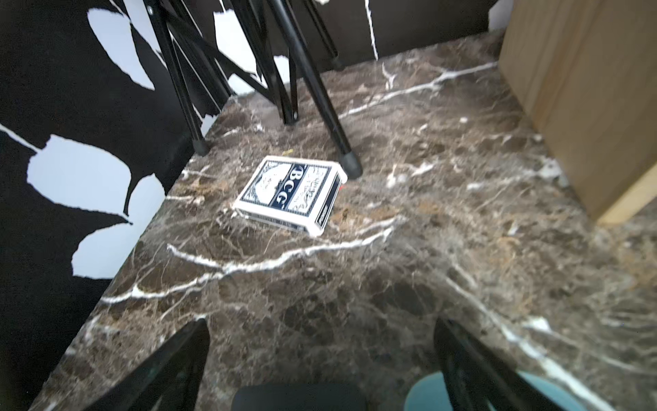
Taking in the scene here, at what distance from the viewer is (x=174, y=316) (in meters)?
0.189

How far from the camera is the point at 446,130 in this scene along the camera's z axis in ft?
0.744

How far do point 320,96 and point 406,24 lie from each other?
264 millimetres

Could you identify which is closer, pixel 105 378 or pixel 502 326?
pixel 502 326

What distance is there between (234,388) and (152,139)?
328 millimetres

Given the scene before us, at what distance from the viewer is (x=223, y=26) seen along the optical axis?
1.232ft

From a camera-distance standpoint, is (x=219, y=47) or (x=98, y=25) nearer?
(x=98, y=25)

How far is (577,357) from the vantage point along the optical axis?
4.41 inches

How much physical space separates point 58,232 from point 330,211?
27.9 centimetres

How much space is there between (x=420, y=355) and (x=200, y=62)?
1.626 ft

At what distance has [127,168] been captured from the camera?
298 millimetres

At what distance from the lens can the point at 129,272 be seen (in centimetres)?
23.3

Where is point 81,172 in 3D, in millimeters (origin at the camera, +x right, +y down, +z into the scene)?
(-268, -28, 255)

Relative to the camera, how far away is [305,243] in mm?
196

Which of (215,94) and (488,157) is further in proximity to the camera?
(215,94)

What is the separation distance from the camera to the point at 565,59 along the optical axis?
0.160 m

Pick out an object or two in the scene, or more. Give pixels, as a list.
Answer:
- dark grey case [298, 396]

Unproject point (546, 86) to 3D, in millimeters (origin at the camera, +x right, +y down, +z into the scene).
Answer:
(176, -83, 180)
